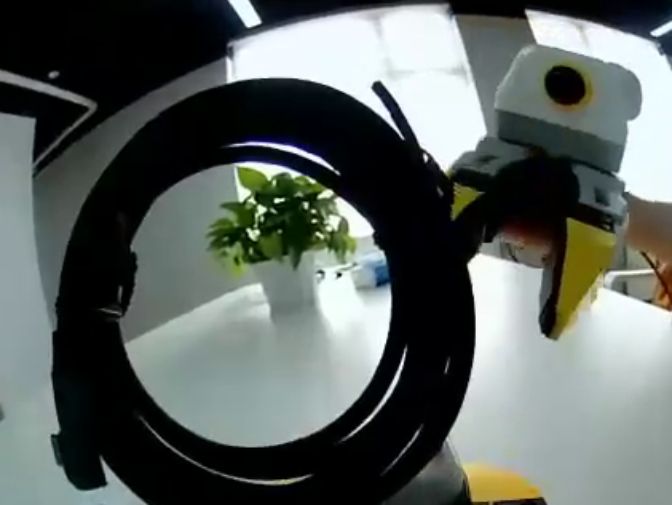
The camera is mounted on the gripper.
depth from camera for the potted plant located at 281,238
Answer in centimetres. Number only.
72.5
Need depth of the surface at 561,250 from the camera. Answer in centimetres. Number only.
9.6
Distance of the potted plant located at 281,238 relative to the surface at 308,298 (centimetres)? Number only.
17.2
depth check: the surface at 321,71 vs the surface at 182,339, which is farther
surface at 321,71
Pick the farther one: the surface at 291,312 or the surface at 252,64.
surface at 252,64
